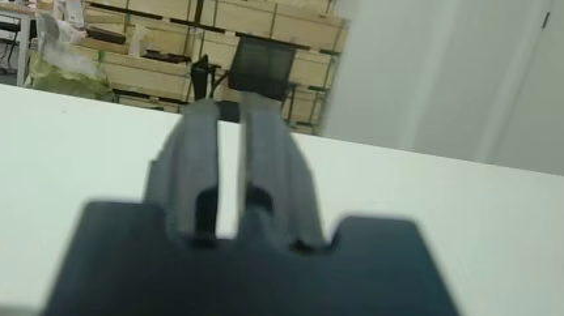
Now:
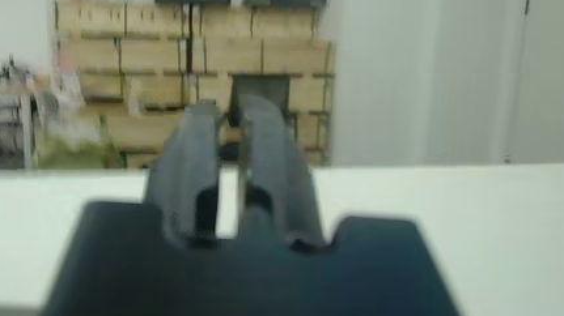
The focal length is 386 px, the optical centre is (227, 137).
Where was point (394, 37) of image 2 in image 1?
[409, 26]
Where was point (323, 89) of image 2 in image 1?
[328, 66]
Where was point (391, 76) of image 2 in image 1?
[397, 65]
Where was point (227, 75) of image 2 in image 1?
[234, 33]
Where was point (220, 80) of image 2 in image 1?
[227, 37]
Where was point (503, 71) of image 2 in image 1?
[507, 80]
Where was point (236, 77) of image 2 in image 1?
[243, 37]
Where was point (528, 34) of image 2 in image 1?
[540, 48]
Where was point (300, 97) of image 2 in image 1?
[303, 70]
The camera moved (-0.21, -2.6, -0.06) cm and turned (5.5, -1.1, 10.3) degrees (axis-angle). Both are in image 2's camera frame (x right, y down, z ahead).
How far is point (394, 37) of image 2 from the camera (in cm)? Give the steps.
Same point in image 1: (409, 26)
Lens distortion: small
With the camera's turn undone = (409, 26) rotated by (-5.5, 1.1, -10.3) degrees = (394, 34)
Disparity in y = 34 − 37 = -3 px, too small to triangulate
Depth ≈ 278.0 cm
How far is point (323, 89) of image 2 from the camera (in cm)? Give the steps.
Same point in image 1: (328, 66)
Lens distortion: small
With the camera's turn undone = (328, 66) rotated by (-5.5, 1.1, -10.3) degrees = (323, 86)
Disparity in y = 86 − 89 = -3 px, too small to triangulate
Depth ≈ 307.8 cm
